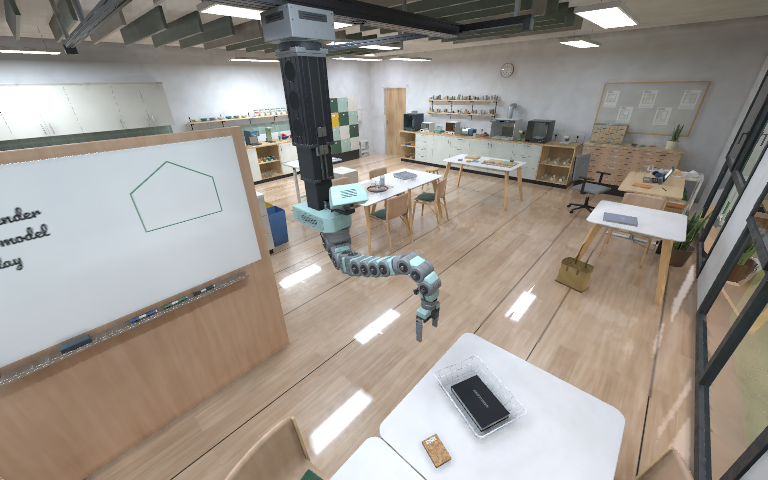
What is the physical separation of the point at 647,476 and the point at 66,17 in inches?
216.37

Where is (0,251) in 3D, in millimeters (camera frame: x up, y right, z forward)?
(-51, -1702, 1347)

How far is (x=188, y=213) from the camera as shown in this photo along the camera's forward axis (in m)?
1.86

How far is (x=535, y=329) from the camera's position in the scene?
9.503 ft

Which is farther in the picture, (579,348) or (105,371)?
(579,348)

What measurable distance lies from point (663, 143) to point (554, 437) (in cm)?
685.9

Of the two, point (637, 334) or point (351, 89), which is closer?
point (637, 334)

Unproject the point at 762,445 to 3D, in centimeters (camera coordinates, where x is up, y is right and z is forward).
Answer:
(-88.9, 163.8, 131.3)

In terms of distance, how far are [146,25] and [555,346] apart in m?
5.57

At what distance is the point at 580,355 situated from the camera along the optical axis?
2611mm

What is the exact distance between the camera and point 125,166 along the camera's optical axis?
1.58 m

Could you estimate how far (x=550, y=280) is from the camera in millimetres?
3601

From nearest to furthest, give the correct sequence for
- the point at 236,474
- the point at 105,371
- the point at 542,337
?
the point at 236,474, the point at 105,371, the point at 542,337

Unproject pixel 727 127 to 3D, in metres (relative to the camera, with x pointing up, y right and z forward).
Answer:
(1.898, 5.796, 5.120)

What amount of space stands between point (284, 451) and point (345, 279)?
2.38m

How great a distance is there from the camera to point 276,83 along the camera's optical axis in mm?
7664

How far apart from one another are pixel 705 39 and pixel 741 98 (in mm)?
1121

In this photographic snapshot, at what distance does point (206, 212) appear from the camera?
193.2cm

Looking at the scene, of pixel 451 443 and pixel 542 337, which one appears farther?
pixel 542 337

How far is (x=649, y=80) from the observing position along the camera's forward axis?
5.55 metres

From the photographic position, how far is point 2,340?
4.696 feet

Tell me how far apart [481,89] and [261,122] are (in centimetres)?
559.5

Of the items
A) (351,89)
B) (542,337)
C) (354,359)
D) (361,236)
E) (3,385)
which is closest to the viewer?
(3,385)
